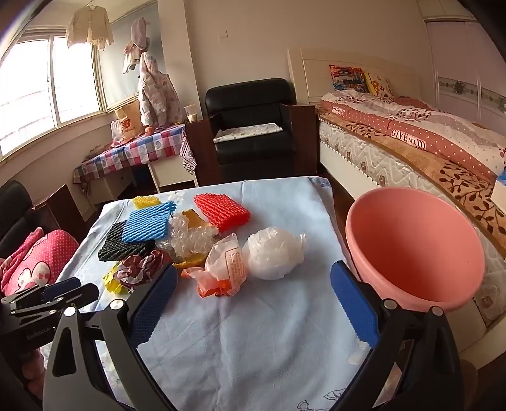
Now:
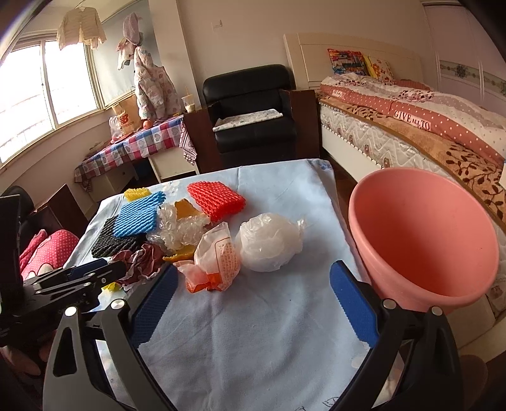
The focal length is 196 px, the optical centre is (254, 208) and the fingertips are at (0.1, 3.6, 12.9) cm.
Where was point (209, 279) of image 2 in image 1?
[219, 284]
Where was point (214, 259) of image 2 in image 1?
[224, 267]
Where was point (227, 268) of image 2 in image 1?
[236, 275]
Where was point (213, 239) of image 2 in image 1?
[223, 248]
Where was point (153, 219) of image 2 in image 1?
[165, 227]
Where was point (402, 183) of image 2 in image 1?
[396, 201]
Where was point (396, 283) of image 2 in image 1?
[390, 292]
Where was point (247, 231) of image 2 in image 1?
[256, 243]
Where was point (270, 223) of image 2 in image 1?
[277, 235]
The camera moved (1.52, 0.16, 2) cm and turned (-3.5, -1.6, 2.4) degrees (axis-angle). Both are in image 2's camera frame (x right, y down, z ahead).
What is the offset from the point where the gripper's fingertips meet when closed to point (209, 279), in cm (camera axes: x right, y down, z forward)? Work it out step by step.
Same point in image 1: (219, 284)
Lens distortion: too large to triangulate
Estimated depth: about 17.0 cm
Right of the camera: about -4.2 cm
Down from the camera: about 6.6 cm
Offset = (right, down, depth) - fingertips = (-4.2, 6.6, 17.0) - (0.1, 3.6, 12.9) = (-4.3, 3.0, 4.1) cm
Between the fingers? no
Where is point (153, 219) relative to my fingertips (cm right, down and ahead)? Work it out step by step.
Same point in image 1: (165, 227)
Lens distortion: too large to triangulate
Estimated depth: about 20.7 cm
Right of the camera: about -11.7 cm
Down from the camera: about 1.3 cm
Offset = (right, down, depth) - fingertips = (-11.7, 1.3, 20.7) - (0.1, 3.6, 12.9) = (-11.8, -2.3, 7.8) cm
Between the fingers? no
